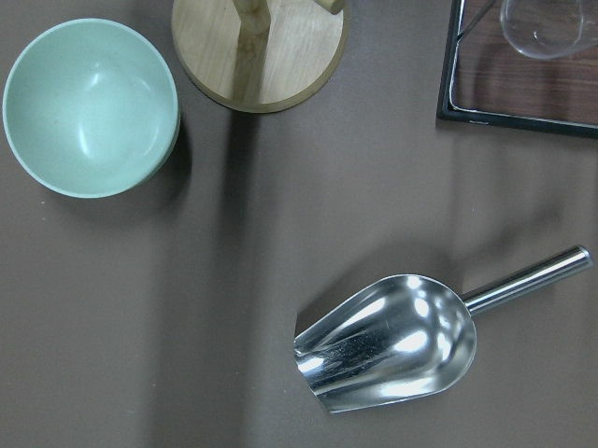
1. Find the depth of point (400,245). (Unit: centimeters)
The range from the camera to point (400,245) is 37.4 cm.
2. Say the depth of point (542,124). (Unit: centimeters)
The camera is separated from point (542,124) by 36.2 cm.
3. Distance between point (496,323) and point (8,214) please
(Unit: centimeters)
Straight-line distance, point (496,323) to point (8,214): 44.1 cm.
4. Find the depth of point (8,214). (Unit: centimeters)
Measured from the camera, point (8,214) is 38.6 cm away.
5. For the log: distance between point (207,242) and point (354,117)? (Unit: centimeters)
distance from point (207,242) to point (354,117) is roughly 16.8 cm
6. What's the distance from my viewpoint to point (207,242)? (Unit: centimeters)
Looking through the camera, point (207,242) is about 38.0 cm away.
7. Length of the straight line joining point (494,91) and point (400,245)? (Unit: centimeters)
In the real scene, point (494,91) and point (400,245) are separated by 15.1 cm, point to point.
